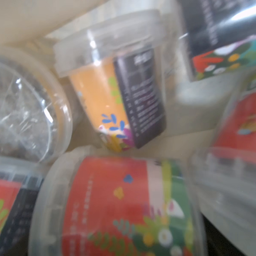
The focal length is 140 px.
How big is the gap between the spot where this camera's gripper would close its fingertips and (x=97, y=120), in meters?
0.056

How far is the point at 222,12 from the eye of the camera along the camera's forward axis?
2.31 inches

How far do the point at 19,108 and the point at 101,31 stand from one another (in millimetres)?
65

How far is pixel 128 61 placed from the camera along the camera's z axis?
70mm

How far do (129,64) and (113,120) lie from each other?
3.0 cm

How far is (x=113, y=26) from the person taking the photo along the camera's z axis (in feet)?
0.214

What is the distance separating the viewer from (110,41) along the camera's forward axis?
0.218ft

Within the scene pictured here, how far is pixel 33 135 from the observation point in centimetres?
9.2

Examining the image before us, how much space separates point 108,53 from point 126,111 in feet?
0.096

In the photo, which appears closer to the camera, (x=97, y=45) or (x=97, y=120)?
(x=97, y=45)

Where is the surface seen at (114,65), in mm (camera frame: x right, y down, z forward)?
(-7, -29, 69)

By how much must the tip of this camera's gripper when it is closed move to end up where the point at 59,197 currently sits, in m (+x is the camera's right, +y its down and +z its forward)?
(-0.027, -0.020, -0.033)

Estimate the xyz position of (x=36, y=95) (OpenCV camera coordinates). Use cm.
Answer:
(-5.4, -1.8, 8.2)

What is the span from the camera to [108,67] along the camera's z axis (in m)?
0.070

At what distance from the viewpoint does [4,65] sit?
78 millimetres

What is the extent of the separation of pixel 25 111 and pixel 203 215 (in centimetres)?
11.1

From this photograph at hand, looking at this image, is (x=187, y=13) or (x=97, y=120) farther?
(x=97, y=120)

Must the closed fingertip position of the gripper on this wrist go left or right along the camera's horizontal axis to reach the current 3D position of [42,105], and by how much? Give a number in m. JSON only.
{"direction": "left", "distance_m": 0.049}

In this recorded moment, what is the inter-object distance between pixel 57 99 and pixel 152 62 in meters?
0.060

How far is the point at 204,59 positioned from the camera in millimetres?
72

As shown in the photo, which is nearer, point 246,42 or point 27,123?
point 246,42

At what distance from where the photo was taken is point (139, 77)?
0.075 metres

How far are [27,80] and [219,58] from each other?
0.337 feet

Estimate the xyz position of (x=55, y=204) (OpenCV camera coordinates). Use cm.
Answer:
(-3.1, 3.1, 6.2)
